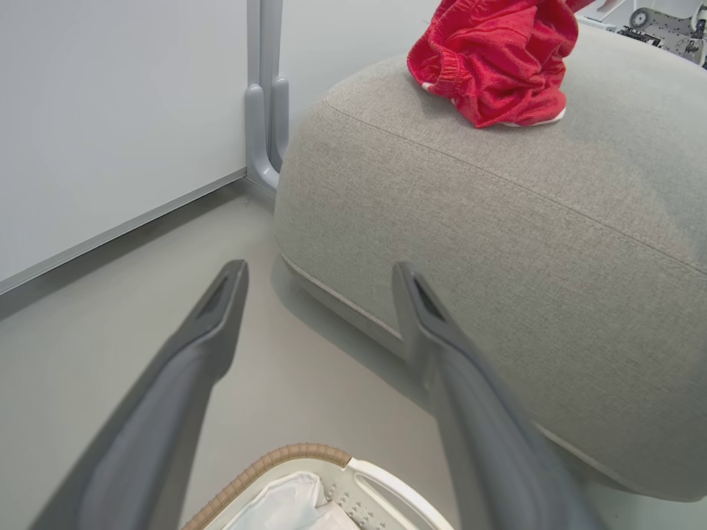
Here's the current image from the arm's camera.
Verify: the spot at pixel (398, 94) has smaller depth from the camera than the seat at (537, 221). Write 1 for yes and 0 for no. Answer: 0
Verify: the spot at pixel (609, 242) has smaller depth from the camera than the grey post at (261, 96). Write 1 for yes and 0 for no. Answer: 1
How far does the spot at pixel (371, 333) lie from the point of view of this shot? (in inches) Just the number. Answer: 19.4
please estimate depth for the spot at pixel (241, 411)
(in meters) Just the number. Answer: 0.454
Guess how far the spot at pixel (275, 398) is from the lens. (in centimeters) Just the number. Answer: 47.7
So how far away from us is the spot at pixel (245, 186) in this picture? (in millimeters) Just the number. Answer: 792
